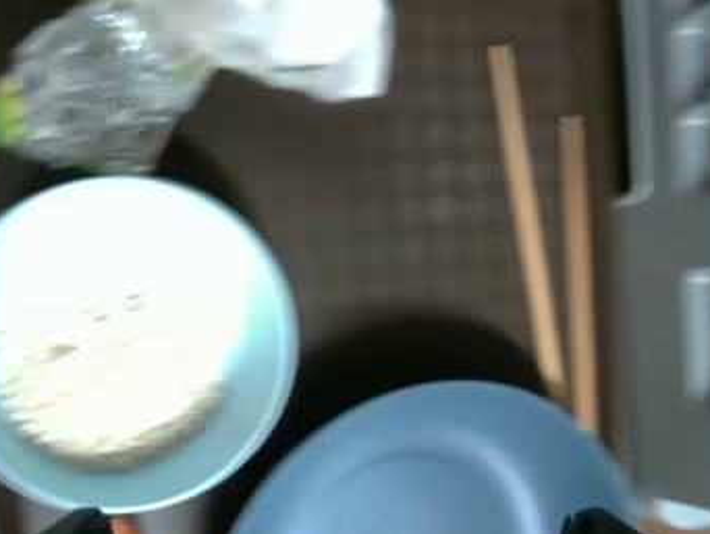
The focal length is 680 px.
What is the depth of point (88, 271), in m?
0.262
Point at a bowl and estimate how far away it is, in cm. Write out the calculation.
Pixel: (115, 229)
Edge pixels: (114, 177), (114, 512)
Size in pixels = 512 − 177 = 335 px
Real size ≈ 11.9 cm
Distance = focal length × real size ÷ size in pixels = 680 × 11.9 ÷ 335 = 24.2 cm
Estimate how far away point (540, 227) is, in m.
0.337
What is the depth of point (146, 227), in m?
0.254
